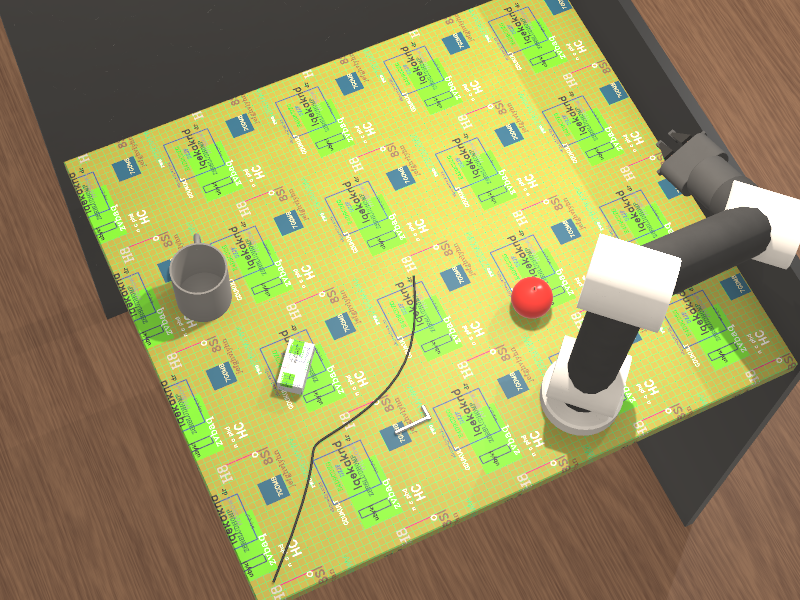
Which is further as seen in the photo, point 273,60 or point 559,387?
point 273,60

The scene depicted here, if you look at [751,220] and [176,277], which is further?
[176,277]

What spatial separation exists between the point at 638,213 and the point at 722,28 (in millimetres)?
1458

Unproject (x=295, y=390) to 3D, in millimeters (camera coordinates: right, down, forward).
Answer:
(-167, 144, 2366)

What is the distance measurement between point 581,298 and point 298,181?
795 mm

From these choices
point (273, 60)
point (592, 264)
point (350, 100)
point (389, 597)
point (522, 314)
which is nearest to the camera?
point (592, 264)

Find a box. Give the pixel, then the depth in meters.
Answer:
[295, 366], 2.366 meters

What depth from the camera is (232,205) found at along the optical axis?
2519 mm

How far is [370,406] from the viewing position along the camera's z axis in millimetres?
2371

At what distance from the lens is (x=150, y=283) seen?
245.2cm

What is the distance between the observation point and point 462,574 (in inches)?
125.70

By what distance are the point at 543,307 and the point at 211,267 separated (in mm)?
547

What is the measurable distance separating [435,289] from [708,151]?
0.517 m

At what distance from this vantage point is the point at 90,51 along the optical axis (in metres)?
2.535

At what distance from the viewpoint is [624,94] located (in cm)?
264.1

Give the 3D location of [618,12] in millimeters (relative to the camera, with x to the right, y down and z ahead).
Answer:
(375, -493, 2547)

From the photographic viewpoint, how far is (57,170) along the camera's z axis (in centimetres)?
280.0

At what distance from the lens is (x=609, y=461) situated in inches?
130.43
